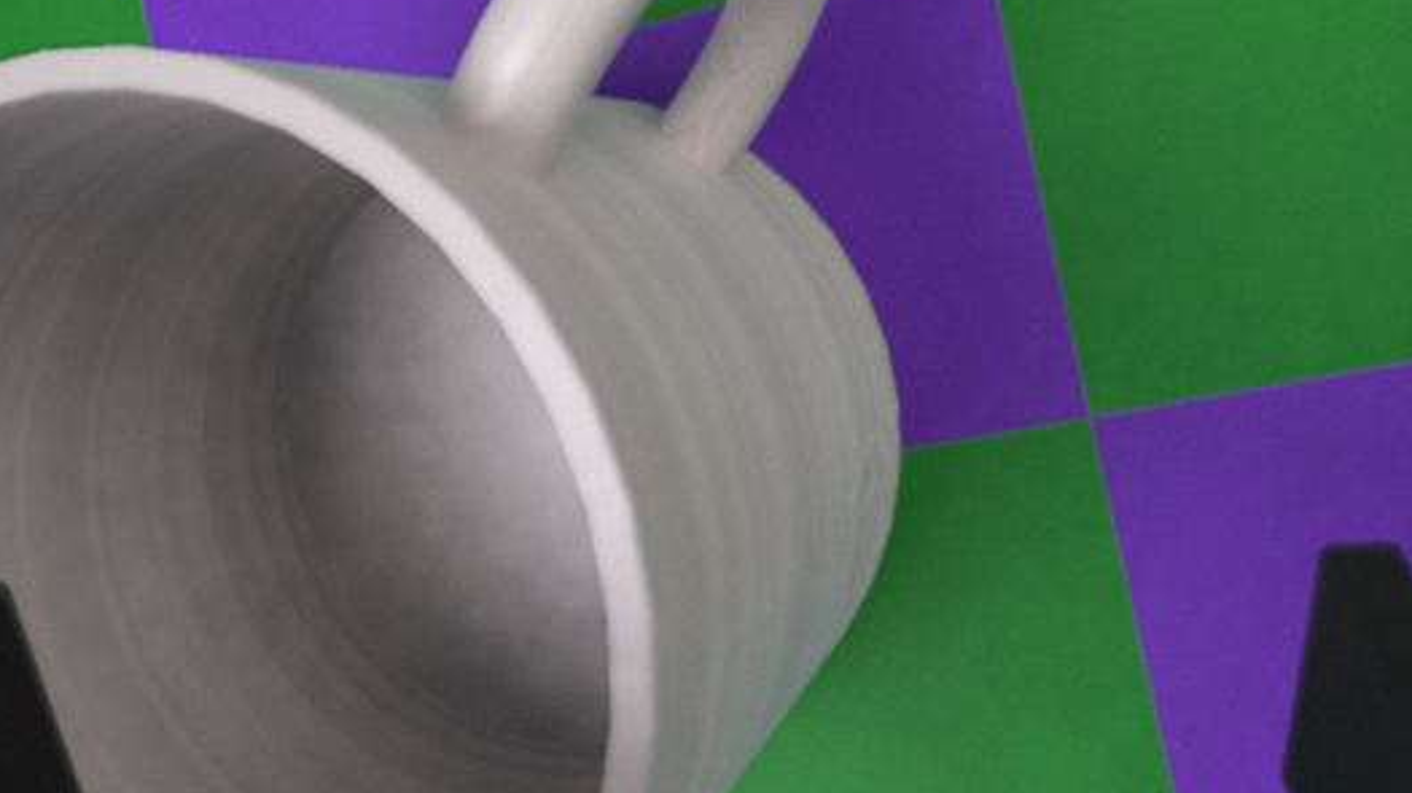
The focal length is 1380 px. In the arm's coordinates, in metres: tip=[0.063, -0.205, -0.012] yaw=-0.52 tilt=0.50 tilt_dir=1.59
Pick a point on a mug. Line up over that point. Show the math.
Mug: pixel (334, 407)
Going straight down, the gripper lands at: (895, 454)
Error right in the picture ≈ -0.076 m
Error up in the picture ≈ 0.005 m
Picture right, in the arm's axes = (cos(yaw), sin(yaw)) = (cos(-0.52), sin(-0.52)) = (0.868, -0.497)
Picture up, in the arm's axes = (-sin(yaw), cos(yaw)) = (0.497, 0.868)
Move = error right × picture right + error up × picture up = -0.076 × (0.868, -0.497) + 0.005 × (0.497, 0.868) = (-0.063, 0.042) m
Target = tip + move = (0.063, -0.205) + (-0.063, 0.042) = (0.000, -0.163) m
Distance to move = √((-0.063)² + 0.042²) = 0.076 m
Lined up to begin with (within 0.02 m)? 0.076 ≥ 0.02, so no
